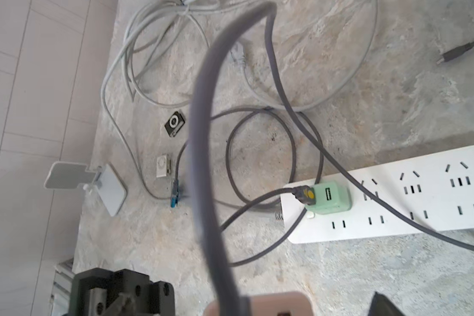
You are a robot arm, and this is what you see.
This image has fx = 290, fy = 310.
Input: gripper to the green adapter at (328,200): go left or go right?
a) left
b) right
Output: b
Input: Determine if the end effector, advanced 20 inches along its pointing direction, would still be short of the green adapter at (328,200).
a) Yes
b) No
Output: b
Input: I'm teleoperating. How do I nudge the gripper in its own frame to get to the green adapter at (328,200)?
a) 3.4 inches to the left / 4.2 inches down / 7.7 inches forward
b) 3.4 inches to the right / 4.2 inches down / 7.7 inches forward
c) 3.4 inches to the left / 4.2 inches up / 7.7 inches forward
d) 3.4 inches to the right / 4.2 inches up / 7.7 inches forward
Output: b
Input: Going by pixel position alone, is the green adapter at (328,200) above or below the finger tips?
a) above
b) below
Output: a
